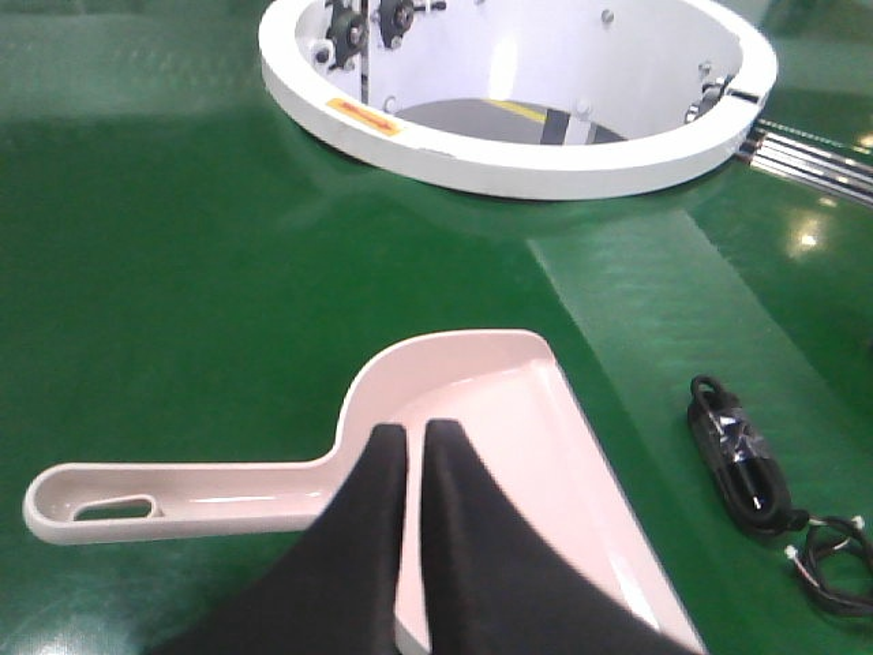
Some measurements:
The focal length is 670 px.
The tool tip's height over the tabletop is 235 mm.
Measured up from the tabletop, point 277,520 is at 66 mm.
